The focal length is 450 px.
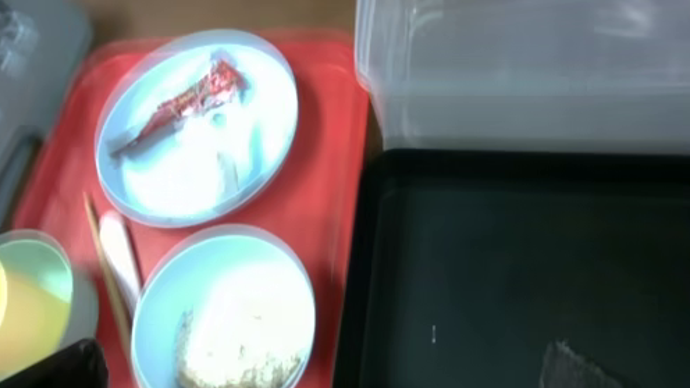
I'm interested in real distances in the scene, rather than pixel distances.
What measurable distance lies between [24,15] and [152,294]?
1.045 ft

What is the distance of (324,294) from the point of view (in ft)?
1.04

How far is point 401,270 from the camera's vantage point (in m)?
0.32

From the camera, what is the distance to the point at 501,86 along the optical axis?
24.8cm

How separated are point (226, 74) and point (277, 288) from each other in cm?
21.2

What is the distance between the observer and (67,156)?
16.29 inches

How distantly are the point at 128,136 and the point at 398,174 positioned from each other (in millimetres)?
248

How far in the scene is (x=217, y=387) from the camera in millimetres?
283

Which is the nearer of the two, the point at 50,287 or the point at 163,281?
the point at 163,281

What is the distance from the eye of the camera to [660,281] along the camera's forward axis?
28.3cm

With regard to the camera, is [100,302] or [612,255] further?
[100,302]

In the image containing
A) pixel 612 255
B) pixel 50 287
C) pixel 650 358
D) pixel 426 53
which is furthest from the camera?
pixel 426 53

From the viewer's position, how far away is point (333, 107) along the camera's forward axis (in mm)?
385

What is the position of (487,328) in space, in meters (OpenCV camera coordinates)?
(0.090, 0.085, 0.289)

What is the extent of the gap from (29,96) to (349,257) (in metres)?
0.35

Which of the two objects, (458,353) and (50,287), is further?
(50,287)

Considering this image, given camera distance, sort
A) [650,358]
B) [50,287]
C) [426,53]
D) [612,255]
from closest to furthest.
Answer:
[650,358] < [612,255] < [50,287] < [426,53]

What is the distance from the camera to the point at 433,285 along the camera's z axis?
1.005 feet

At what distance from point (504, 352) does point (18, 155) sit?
438mm

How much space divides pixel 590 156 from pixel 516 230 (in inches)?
2.56

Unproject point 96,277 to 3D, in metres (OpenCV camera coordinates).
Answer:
(-0.201, 0.068, 0.354)

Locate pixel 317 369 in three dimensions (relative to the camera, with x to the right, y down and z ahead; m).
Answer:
(-0.018, 0.116, 0.296)

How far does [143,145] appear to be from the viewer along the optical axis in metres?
0.39
